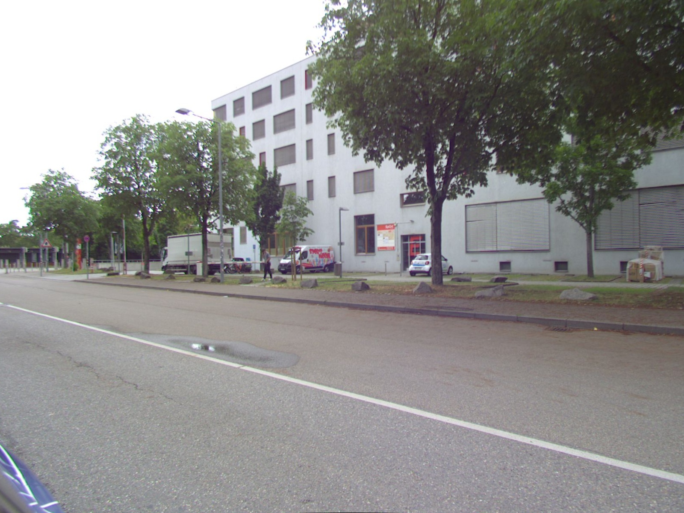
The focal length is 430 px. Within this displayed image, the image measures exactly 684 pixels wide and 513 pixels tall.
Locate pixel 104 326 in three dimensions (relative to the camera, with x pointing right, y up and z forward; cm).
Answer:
(-577, -165, 1051)

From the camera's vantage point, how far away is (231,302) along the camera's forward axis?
15420mm

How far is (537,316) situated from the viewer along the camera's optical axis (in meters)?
9.32

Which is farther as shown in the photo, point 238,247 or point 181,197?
point 238,247

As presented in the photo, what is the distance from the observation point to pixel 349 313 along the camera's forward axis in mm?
11541

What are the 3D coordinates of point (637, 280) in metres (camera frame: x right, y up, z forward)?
(14.16, -1.12, 20.05)

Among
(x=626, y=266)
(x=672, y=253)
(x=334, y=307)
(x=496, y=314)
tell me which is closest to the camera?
(x=496, y=314)

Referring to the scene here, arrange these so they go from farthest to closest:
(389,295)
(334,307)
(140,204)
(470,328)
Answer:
(140,204), (389,295), (334,307), (470,328)

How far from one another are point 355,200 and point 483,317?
28872 mm

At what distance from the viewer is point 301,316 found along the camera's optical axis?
37.4ft

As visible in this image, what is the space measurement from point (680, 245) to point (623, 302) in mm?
17012

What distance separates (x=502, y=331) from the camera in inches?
336

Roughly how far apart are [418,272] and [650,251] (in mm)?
12848

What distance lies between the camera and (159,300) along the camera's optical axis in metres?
16.7

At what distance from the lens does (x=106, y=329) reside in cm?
1002

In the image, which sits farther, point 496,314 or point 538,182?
point 538,182

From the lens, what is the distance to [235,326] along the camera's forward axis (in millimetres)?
9984

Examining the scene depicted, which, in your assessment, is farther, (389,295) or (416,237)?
(416,237)

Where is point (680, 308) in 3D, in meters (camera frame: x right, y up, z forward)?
(7.59, -1.13, 9.37)

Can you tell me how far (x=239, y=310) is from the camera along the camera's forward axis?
13055mm

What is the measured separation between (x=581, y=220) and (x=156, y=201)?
89.5 ft

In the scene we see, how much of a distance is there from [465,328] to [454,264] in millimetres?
23535

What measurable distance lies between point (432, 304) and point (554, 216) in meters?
18.9
